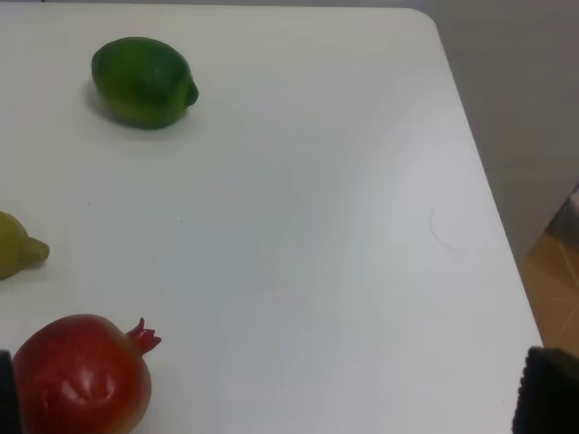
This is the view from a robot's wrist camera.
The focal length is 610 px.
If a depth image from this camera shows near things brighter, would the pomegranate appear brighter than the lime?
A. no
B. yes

B.

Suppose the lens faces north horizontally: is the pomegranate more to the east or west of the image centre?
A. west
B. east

A.

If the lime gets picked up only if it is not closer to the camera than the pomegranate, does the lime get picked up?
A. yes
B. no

A.

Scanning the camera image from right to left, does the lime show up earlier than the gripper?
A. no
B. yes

A.

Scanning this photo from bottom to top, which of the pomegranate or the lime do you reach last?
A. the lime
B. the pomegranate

A.

